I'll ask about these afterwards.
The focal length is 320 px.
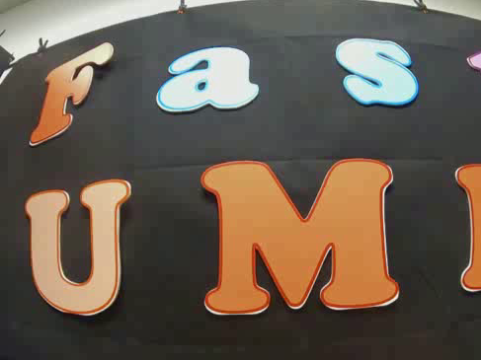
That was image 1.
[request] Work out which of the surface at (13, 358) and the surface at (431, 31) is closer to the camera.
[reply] surface at (13, 358)
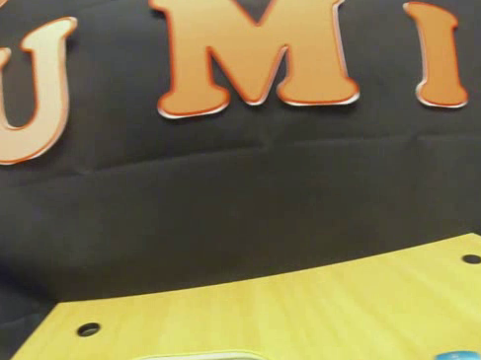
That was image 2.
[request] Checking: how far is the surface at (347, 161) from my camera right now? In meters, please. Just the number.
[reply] 0.656
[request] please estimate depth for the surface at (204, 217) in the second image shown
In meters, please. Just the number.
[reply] 0.648
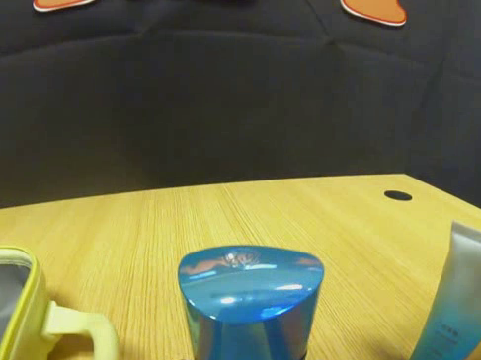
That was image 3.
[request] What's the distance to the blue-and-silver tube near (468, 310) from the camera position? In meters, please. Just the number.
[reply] 0.121
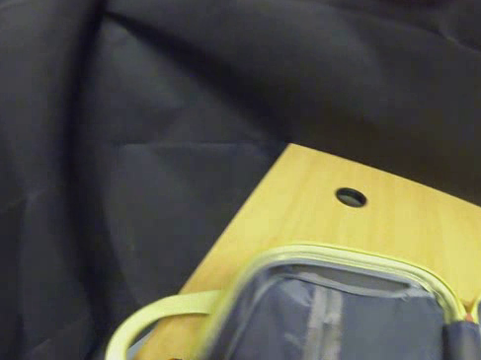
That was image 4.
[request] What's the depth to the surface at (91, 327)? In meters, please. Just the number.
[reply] 0.804
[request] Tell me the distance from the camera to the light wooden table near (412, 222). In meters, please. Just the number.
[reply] 0.486
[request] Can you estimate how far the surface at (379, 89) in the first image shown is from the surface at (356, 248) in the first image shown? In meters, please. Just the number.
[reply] 0.445
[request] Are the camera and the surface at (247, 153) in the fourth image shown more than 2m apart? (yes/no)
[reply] No.
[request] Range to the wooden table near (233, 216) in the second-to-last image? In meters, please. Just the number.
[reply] 0.469
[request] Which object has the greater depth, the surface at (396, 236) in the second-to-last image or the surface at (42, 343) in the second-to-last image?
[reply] surface at (396, 236) in the second-to-last image
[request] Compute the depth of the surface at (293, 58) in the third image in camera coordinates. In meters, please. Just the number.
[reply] 0.545
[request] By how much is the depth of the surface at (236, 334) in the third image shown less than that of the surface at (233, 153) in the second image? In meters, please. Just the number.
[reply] 0.545
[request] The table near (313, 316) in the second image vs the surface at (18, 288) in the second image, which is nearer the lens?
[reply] table near (313, 316) in the second image
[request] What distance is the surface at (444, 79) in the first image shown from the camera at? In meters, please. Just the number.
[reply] 0.682
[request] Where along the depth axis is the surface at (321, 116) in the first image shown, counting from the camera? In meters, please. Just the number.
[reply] 0.682
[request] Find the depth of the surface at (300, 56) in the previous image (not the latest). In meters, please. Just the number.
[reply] 0.546
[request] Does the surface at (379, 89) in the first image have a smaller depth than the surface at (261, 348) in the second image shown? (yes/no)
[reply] No.
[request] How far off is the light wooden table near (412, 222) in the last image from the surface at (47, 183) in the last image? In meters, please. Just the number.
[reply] 0.714
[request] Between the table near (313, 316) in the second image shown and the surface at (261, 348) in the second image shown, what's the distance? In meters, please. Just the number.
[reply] 0.125
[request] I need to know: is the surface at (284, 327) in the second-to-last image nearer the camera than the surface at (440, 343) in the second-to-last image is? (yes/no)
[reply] Yes.
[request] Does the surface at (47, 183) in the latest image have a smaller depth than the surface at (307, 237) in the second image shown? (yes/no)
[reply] Yes.
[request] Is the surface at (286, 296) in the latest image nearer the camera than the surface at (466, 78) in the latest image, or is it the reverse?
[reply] surface at (286, 296) in the latest image
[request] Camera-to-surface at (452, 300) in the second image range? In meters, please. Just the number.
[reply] 0.449
